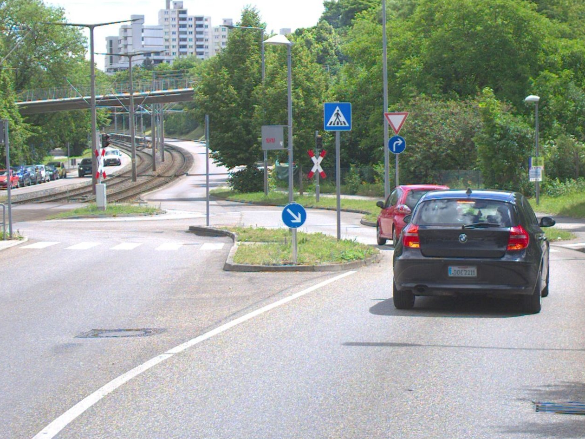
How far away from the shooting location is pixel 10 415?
34.4 ft

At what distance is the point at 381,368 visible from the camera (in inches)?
520

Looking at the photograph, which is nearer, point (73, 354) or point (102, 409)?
point (102, 409)

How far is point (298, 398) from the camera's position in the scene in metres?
11.4

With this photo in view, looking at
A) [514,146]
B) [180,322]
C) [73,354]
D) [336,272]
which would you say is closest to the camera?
[73,354]

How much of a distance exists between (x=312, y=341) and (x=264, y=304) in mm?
4105

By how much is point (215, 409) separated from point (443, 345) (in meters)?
4.58

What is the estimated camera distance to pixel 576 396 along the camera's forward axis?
38.1 feet

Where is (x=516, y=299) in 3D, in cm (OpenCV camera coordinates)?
(252, 90, 1794)

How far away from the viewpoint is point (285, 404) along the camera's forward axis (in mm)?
11006

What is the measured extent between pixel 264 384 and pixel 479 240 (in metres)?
6.06

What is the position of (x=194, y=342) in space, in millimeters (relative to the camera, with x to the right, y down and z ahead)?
(-928, 1149, 14996)

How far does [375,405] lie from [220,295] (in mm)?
10051

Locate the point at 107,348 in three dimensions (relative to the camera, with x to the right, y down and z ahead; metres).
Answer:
(-1.70, 1.17, 14.55)

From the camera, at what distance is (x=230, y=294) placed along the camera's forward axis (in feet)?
69.1

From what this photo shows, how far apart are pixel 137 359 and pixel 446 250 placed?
5.00 m

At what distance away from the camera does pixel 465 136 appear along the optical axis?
69.3 m

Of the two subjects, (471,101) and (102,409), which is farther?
(471,101)

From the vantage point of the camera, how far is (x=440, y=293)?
58.1 ft

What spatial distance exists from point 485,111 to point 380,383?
58.4 meters

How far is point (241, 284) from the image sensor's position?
23.0m

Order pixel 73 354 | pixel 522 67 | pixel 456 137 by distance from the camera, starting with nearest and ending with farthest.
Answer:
1. pixel 73 354
2. pixel 456 137
3. pixel 522 67

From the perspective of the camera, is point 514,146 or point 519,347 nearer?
point 519,347
